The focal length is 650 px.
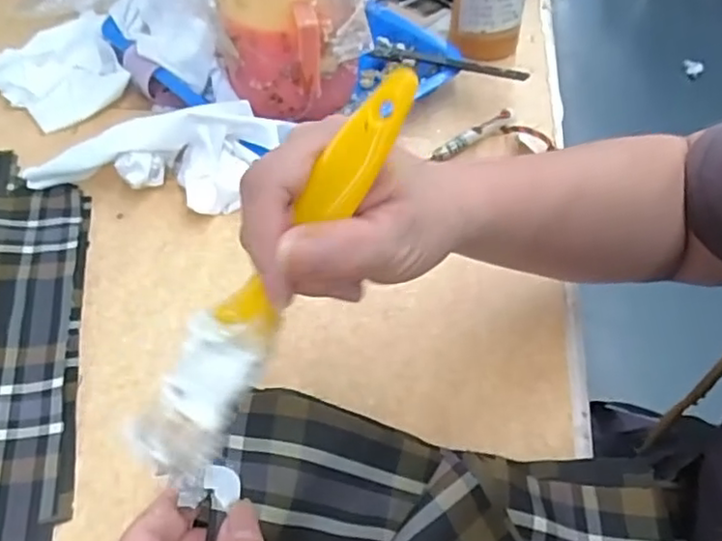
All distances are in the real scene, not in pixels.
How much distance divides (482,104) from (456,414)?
297mm

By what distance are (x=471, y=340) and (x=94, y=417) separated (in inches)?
8.90

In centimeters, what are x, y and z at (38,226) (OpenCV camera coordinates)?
(-22.9, -3.1, 45.4)

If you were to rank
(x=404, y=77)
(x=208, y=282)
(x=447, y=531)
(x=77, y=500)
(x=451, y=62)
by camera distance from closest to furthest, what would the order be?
(x=404, y=77)
(x=447, y=531)
(x=77, y=500)
(x=208, y=282)
(x=451, y=62)

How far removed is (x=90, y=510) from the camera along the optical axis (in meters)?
0.332

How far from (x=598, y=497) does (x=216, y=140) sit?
336 mm

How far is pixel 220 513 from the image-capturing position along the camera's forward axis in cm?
25.6

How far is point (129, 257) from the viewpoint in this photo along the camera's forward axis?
17.56 inches

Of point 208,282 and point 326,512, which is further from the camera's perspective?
point 208,282

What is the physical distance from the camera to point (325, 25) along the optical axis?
46.9 centimetres

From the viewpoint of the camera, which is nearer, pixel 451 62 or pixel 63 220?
pixel 63 220

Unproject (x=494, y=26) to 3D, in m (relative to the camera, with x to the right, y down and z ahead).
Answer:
(0.119, -0.218, 0.581)

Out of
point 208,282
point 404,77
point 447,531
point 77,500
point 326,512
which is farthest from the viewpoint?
point 208,282

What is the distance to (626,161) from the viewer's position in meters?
0.349

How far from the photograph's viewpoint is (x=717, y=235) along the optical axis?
1.065 ft

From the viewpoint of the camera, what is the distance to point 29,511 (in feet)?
1.078

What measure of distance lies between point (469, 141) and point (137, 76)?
283 mm

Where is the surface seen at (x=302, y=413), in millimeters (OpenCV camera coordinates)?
(-27, 65, 292)

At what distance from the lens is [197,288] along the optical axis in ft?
1.412

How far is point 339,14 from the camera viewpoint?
471 mm

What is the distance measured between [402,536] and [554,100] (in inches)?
16.42

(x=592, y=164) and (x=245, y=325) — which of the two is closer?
(x=245, y=325)

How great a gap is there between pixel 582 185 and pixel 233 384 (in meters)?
0.198
